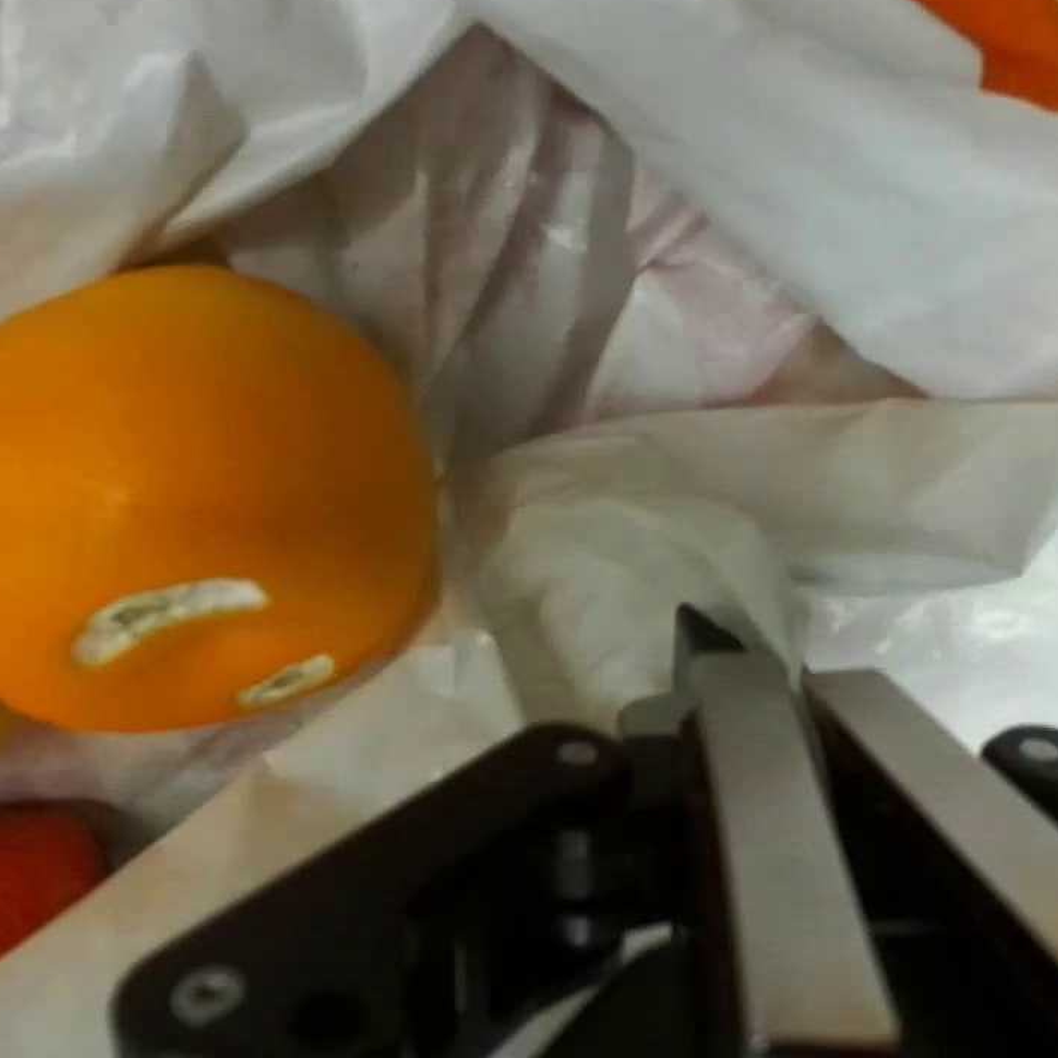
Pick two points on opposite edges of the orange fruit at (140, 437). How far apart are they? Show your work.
True size ≈ 6.5 cm
Edge pixels: (86, 287), (241, 713)
Apparent size = √((241 - 86)² + (713 - 287)²) = 453 px
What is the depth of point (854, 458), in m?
0.175
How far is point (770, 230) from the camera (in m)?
0.168
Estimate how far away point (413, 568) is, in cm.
16.9
